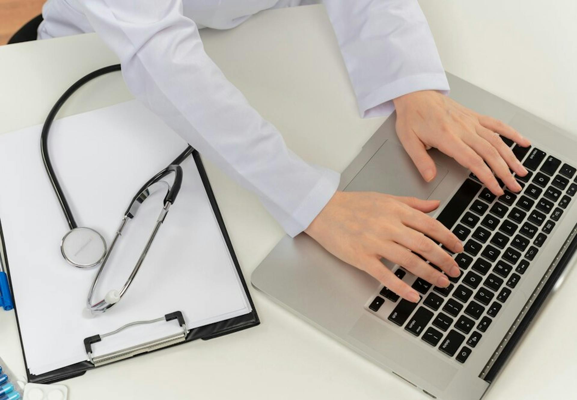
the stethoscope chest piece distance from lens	37.7 inches
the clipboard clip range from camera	36.3 inches
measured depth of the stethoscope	37.9 inches
